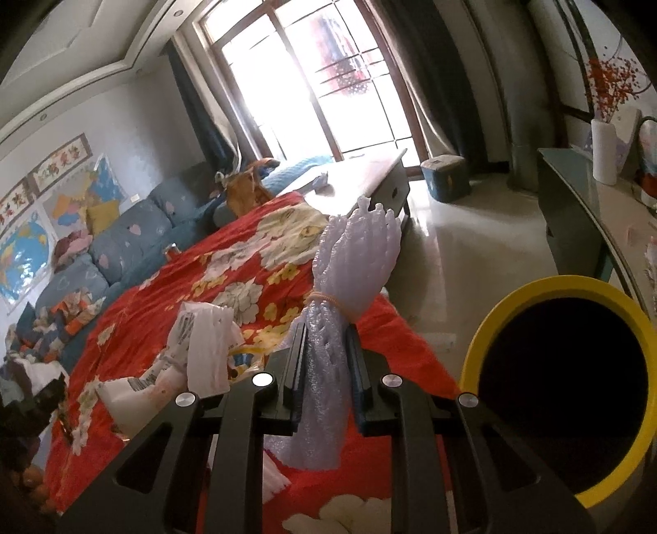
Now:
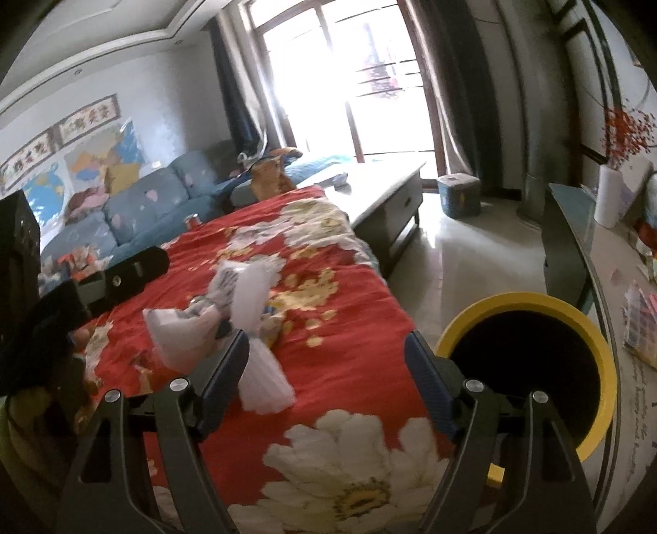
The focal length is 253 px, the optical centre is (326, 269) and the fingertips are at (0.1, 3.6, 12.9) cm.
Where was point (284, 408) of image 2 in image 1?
[275, 495]
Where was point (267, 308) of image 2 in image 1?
[241, 357]
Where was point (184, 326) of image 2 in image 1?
[137, 401]
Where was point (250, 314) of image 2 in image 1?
[206, 378]
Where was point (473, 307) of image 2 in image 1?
[500, 306]
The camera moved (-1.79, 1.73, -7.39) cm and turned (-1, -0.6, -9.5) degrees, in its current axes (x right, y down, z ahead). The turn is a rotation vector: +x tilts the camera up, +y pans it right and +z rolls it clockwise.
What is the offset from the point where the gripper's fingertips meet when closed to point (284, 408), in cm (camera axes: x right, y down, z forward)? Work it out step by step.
Match in image 1: (275, 495)
Lens distortion: too large to triangulate
Estimated depth ≈ 18.6 cm
Right of the camera ≈ -3.5 cm
Down from the camera ≈ 11.6 cm
Offset = (right, down, depth) - fingertips = (-3.5, 11.6, 18.6) - (0.1, 3.6, 12.9) = (-3.6, 8.0, 5.7) cm
Between the fingers? no
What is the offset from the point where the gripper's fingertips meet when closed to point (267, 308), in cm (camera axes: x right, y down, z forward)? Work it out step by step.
Match in image 1: (241, 357)
Lens distortion: too large to triangulate
Estimated depth ≈ 28.6 cm
Right of the camera ≈ -6.8 cm
Down from the camera ≈ 4.5 cm
Offset = (right, down, depth) - fingertips = (-6.8, 4.5, 28.6) - (0.1, 3.6, 12.9) = (-6.9, 0.9, 15.7) cm
Between the fingers? no
